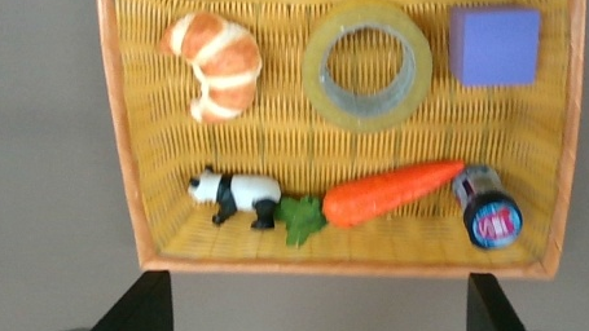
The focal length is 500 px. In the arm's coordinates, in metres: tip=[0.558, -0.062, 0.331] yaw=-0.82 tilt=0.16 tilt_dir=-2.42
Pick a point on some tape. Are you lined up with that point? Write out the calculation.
Tape: pixel (356, 113)
Spot straight below the gripper: (340, 107)
Gap right in the image ~ 0.014 m
Gap up in the image ~ -0.006 m
Image right, in the arm's axes = (cos(yaw), sin(yaw)) = (cos(-0.82), sin(-0.82)) = (0.682, -0.731)
Image up, in the arm's axes = (-sin(yaw), cos(yaw)) = (0.731, 0.682)
Move = gap right * image right + gap up * image up = 0.014 * (0.682, -0.731) + (-0.006) * (0.731, 0.682) = (0.005, -0.014) m
Goal = tip + move = (0.558, -0.062) + (0.005, -0.014) = (0.563, -0.076) m
Length of the move = sqrt(0.005**2 + (-0.014)**2) = 0.015 m
Lined up (within 0.02 m)? 0.015 < 0.02, so yes
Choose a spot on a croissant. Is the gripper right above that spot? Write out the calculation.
Croissant: pixel (222, 52)
Spot straight below the gripper: (340, 107)
Gap right in the image ~ -0.099 m
Gap up in the image ~ 0.050 m
Image right, in the arm's axes = (cos(yaw), sin(yaw)) = (cos(-0.82), sin(-0.82)) = (0.682, -0.731)
Image up, in the arm's axes = (-sin(yaw), cos(yaw)) = (0.731, 0.682)
Move = gap right * image right + gap up * image up = -0.099 * (0.682, -0.731) + 0.050 * (0.731, 0.682) = (-0.031, 0.106) m
Goal = tip + move = (0.558, -0.062) + (-0.031, 0.106) = (0.527, 0.044) m
Length of the move = sqrt((-0.031)**2 + 0.106**2) = 0.110 m
Lined up (within 0.02 m)? 0.110 >= 0.02, so no
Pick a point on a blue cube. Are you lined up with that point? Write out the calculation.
Blue cube: pixel (495, 42)
Spot straight below the gripper: (340, 107)
Gap right in the image ~ 0.127 m
Gap up in the image ~ 0.057 m
Image right, in the arm's axes = (cos(yaw), sin(yaw)) = (cos(-0.82), sin(-0.82)) = (0.682, -0.731)
Image up, in the arm's axes = (-sin(yaw), cos(yaw)) = (0.731, 0.682)
Move = gap right * image right + gap up * image up = 0.127 * (0.682, -0.731) + 0.057 * (0.731, 0.682) = (0.128, -0.054) m
Goal = tip + move = (0.558, -0.062) + (0.128, -0.054) = (0.686, -0.116) m
Length of the move = sqrt(0.128**2 + (-0.054)**2) = 0.139 m
Lined up (within 0.02 m)? 0.139 >= 0.02, so no
